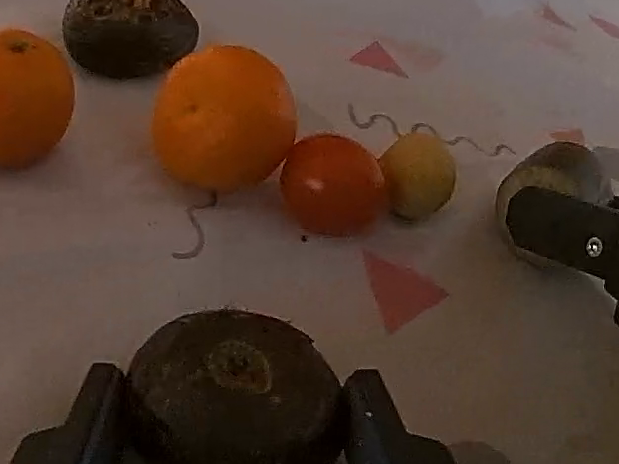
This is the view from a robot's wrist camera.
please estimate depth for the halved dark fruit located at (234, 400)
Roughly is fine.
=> About 11 cm.
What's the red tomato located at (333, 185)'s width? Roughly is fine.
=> About 3 cm.
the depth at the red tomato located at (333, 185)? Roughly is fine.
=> About 16 cm.
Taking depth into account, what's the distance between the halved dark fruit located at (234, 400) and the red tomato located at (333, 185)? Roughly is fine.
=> About 7 cm.
